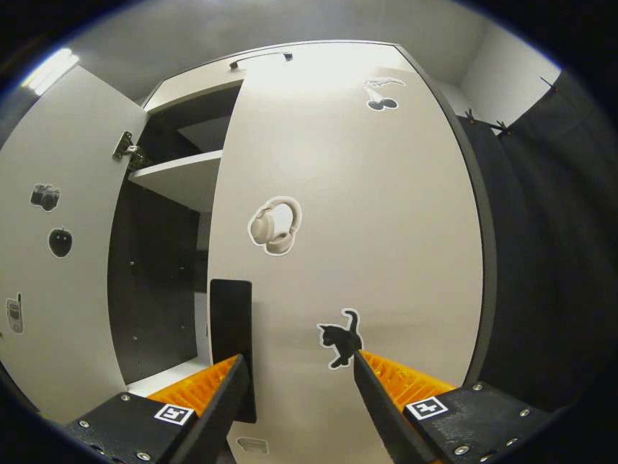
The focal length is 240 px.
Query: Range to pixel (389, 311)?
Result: 0.170 m.
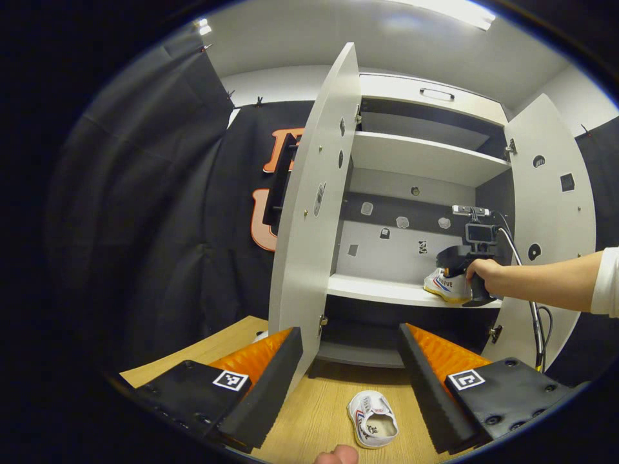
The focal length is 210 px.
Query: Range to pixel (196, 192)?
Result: 0.870 m.
